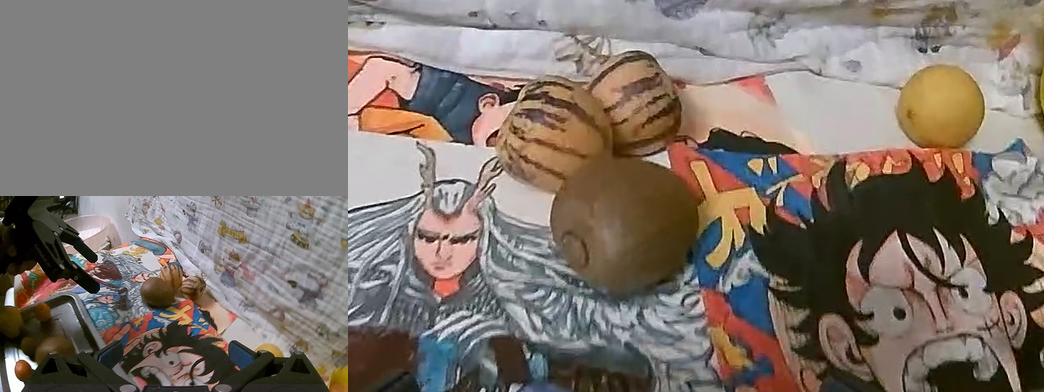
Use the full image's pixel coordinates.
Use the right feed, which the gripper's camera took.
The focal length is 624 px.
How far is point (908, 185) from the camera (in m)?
0.330
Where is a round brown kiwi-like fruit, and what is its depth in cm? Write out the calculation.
Pixel: (625, 226)
Edge pixels: (554, 199), (691, 251)
Apparent size = sqrt((691 - 554)**2 + (251 - 199)**2) = 147 px
Actual size ~ 6.2 cm
Distance from the camera = focal length * actual size / apparent size = 624 * 6.2 / 147 = 26.3 cm
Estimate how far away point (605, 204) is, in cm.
24.3
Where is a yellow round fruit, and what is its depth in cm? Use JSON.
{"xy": [940, 105], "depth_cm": 34.3}
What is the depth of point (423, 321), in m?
0.240
